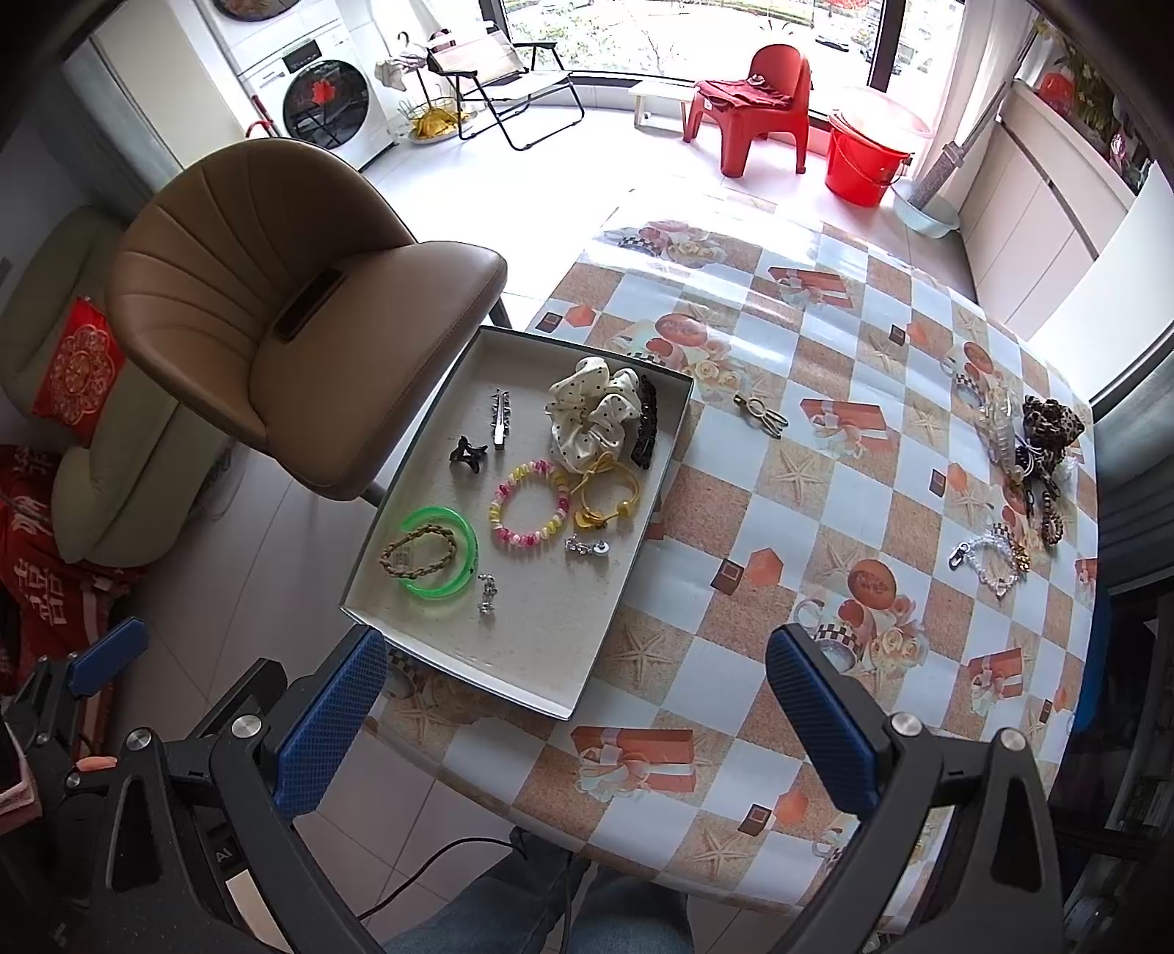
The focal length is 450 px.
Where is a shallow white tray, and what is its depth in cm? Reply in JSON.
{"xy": [536, 650], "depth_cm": 33.7}
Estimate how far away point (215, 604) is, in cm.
98.6
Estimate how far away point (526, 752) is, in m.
0.31
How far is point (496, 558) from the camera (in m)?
0.36
